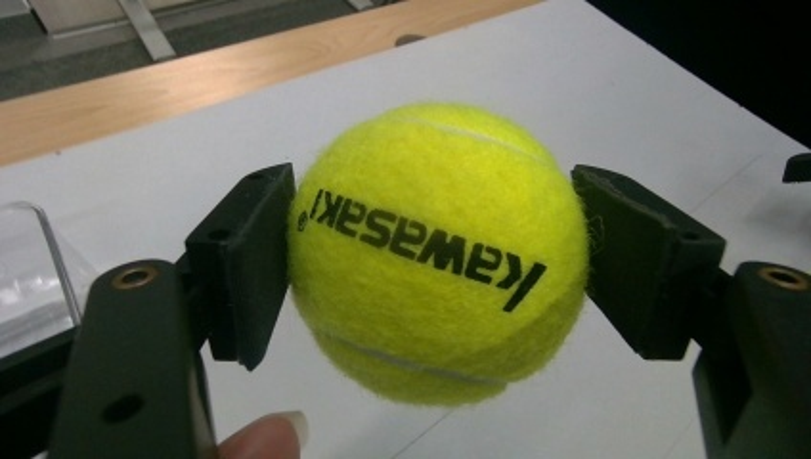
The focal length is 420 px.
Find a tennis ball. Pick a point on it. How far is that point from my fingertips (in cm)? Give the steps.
Where the fingertips would meet: at (423, 211), depth ~ 10.8 cm
Tennis ball: at (437, 234), depth ~ 8.0 cm
Forward = object depth - fingertip depth = 8.0 - 10.8 = -2.8 cm
Right of the fingertips ~ 0.1 cm
Down from the fingertips ~ 0.6 cm
Total distance = sqrt(forward**2 + right**2 + down**2) = sqrt((-2.8)**2 + 0.1**2 + 0.6**2) = 2.9 cm
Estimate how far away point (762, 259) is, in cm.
33.7
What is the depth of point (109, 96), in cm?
36.5
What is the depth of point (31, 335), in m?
0.226
